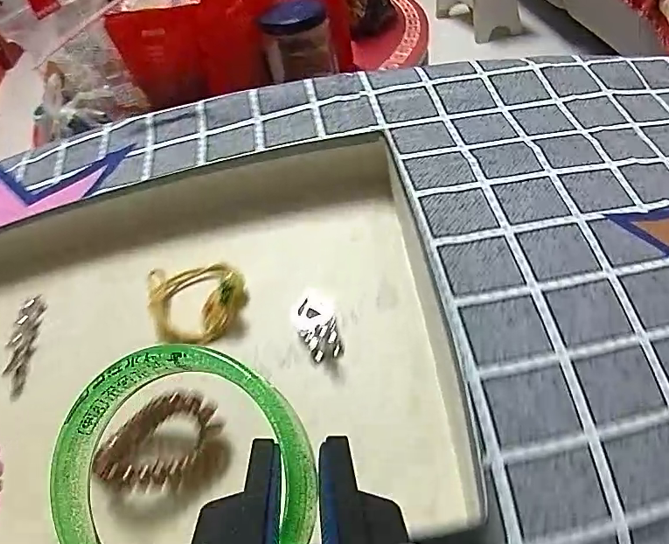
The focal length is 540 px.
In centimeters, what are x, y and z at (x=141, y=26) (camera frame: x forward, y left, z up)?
(64.5, 25.4, 33.9)

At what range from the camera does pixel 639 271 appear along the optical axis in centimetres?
24.5

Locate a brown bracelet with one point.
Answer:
[161,450]

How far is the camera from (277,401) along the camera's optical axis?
0.424 ft

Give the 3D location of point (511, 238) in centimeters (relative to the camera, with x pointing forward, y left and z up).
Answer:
(27.2, -9.3, 1.9)

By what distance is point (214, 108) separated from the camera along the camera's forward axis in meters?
0.401

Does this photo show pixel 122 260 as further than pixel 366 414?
Yes

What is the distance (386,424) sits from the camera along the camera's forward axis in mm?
214

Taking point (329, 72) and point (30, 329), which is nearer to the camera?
point (30, 329)

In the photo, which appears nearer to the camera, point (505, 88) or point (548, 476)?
point (548, 476)

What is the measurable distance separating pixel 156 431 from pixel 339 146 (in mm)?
178

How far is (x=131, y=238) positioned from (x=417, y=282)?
0.569 ft

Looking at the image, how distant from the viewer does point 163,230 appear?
310 mm

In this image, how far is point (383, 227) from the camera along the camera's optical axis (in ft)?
0.943

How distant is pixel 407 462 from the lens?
0.202m

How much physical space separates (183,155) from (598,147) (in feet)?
0.942

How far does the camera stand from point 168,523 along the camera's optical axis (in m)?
0.196

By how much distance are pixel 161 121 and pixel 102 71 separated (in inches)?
16.86
